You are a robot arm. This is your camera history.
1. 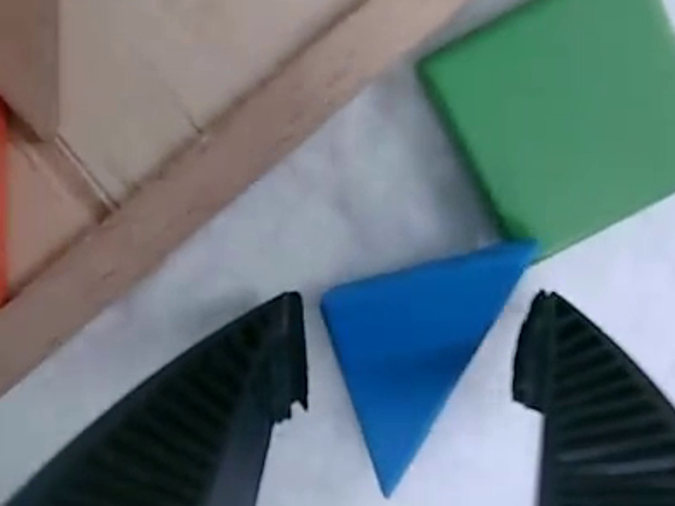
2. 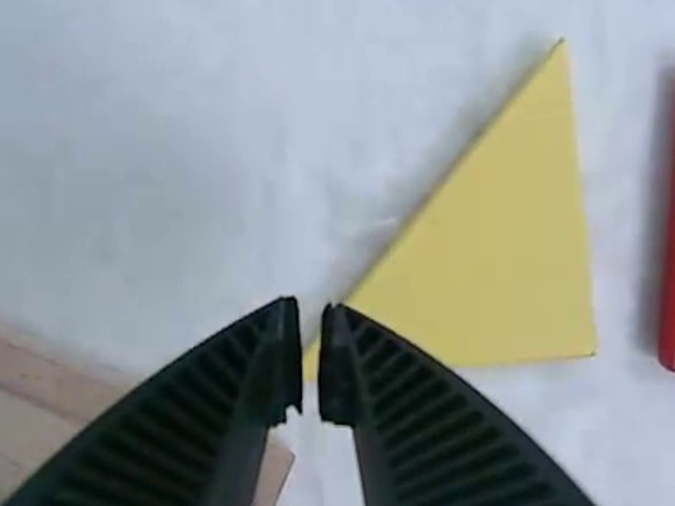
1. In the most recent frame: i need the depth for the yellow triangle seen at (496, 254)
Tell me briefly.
Depth: 18 cm.
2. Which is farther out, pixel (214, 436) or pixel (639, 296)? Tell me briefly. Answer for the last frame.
My answer is pixel (639, 296).
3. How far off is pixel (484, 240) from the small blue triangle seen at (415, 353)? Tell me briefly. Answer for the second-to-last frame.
Close to 2 cm.
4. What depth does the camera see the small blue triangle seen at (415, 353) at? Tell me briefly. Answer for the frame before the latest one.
Roughly 13 cm from the viewpoint.
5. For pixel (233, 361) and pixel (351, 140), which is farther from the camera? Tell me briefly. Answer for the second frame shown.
pixel (351, 140)
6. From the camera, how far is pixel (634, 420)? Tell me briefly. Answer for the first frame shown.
Pixel (634, 420) sits about 10 cm away.
